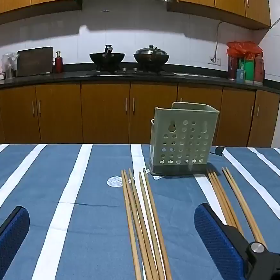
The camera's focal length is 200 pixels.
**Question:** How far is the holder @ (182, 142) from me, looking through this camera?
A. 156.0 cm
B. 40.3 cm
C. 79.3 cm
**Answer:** B

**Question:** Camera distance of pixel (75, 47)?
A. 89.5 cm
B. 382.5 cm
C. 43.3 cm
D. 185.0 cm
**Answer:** D

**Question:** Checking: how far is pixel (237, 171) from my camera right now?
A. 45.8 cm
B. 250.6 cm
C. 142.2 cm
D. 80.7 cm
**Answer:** A

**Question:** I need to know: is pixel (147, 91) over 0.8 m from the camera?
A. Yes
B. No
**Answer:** A

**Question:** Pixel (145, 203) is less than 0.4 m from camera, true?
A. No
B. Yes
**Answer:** B

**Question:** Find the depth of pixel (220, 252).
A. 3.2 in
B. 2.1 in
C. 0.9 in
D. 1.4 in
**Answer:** A

